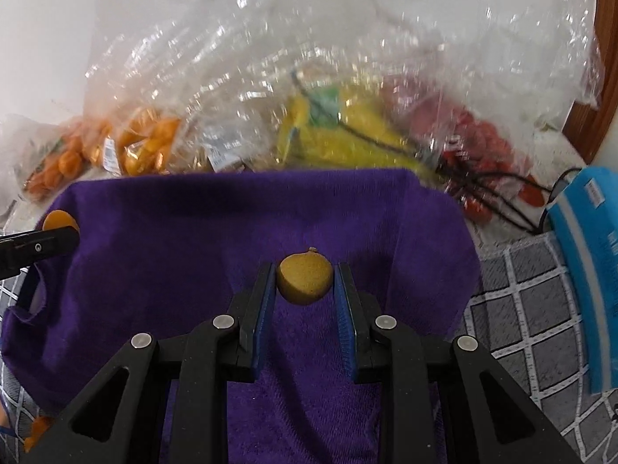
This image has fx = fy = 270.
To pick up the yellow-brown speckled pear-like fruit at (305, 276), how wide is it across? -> 2.5cm
